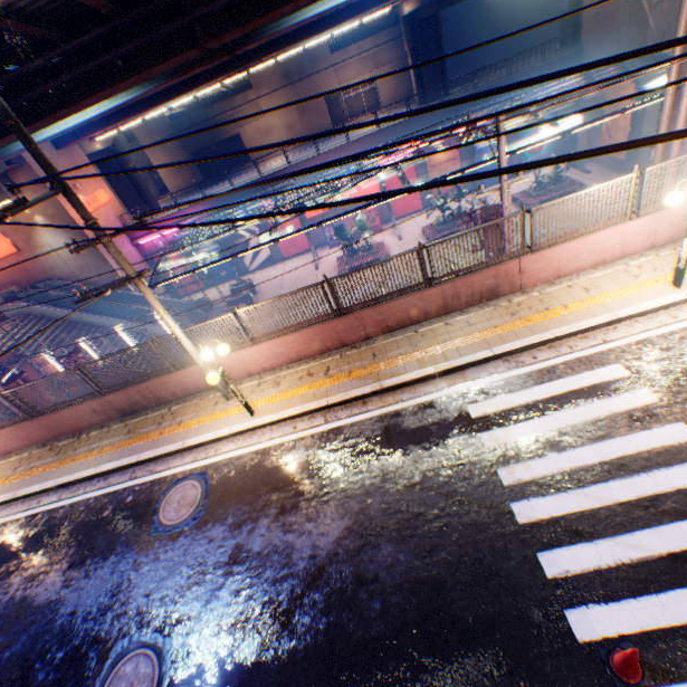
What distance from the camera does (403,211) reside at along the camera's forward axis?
102 feet

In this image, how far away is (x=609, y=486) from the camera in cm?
577

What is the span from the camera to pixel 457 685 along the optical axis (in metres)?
4.65

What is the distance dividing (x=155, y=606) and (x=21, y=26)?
13.2 metres

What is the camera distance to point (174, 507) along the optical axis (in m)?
8.33

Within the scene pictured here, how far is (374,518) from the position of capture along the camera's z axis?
21.7 ft

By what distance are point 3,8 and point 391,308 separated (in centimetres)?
1061

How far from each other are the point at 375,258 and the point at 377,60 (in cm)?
3065

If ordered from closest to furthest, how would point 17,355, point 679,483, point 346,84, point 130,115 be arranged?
point 679,483, point 17,355, point 130,115, point 346,84

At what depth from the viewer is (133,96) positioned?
15423mm

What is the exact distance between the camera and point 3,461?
1181cm

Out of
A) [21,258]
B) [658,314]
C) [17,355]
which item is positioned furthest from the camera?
[21,258]

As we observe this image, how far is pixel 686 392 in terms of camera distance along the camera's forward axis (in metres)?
6.48

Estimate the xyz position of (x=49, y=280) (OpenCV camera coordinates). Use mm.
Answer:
(-22717, -4835, 27598)

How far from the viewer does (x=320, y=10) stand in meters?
14.2

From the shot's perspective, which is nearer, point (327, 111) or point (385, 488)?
point (385, 488)

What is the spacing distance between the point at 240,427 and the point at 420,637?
19.7ft

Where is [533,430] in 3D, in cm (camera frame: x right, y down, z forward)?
(365, 168, 689)

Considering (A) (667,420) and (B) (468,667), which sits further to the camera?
(A) (667,420)

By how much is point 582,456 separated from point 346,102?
50729 millimetres

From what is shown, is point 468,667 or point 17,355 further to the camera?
point 17,355

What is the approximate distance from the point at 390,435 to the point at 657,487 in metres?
4.49

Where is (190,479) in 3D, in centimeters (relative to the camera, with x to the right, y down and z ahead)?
(-378, 336, 882)
